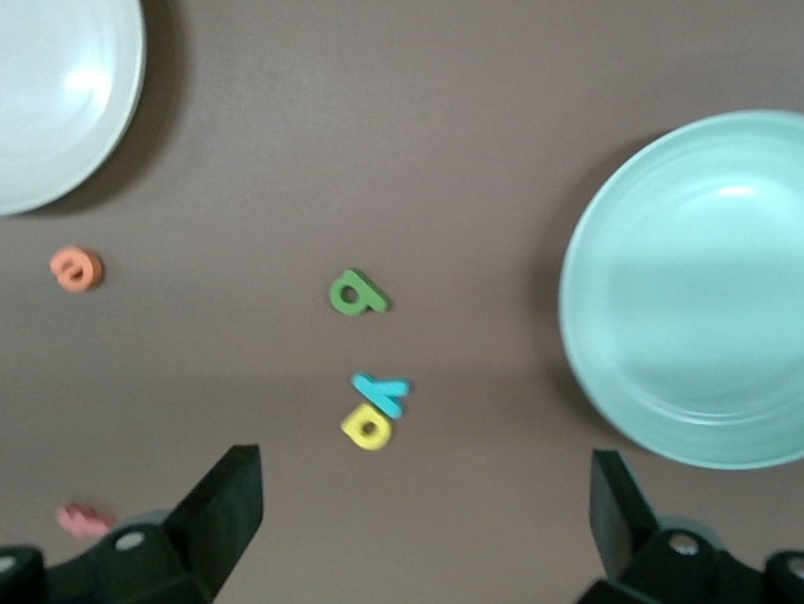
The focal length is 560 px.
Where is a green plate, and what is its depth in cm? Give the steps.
Position in the image: (746, 289)
Edges: (743, 112), (743, 468)
Size in pixels = 468 - 112 = 356 px
True size ~ 19.9 cm
Distance = focal length * true size / size in pixels = 560 * 19.9 / 356 = 31.3 cm
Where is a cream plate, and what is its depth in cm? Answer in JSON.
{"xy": [51, 52], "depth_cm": 32.5}
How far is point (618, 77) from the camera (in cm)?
31.6
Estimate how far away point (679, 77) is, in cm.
31.5
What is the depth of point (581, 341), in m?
0.315
